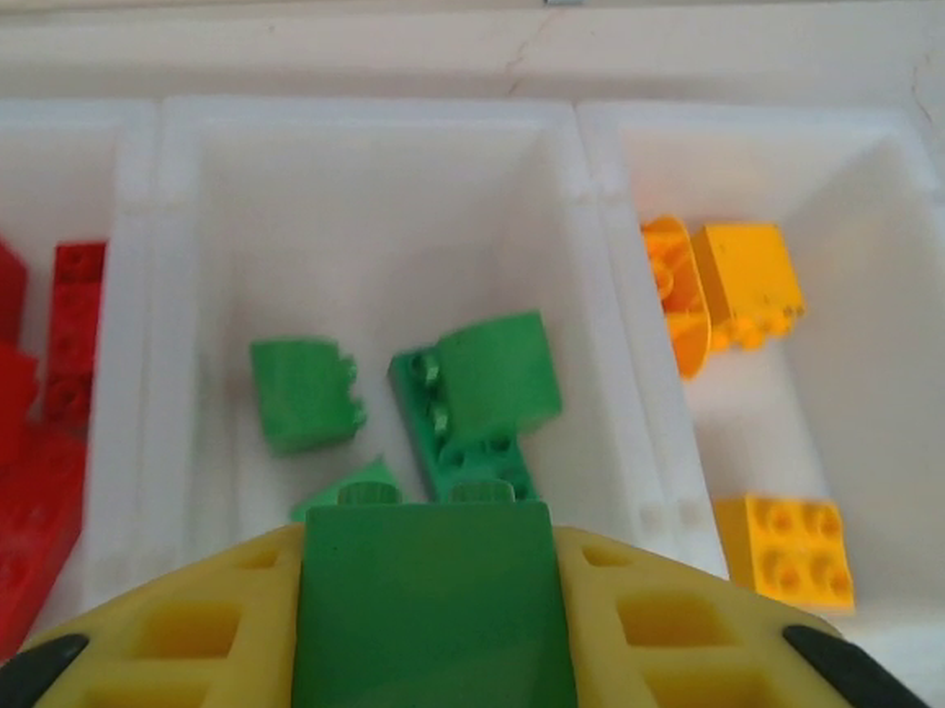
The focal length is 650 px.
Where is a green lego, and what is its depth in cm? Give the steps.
Position in the image: (303, 378)
Edge pixels: (257, 399), (351, 384)
Size in the image = sqrt((351 - 257)^2 + (399 - 384)^2) = 95 px
Physical size ≈ 3.1 cm
Distance = focal length * physical size / size in the image = 650 * 3.1 / 95 = 21.2 cm
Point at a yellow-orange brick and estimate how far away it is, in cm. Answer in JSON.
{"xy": [783, 545], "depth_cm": 19.4}
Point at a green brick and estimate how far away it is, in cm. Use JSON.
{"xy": [448, 465], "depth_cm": 20.6}
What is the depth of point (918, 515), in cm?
21.7
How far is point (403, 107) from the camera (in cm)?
19.1
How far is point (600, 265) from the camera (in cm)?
17.9
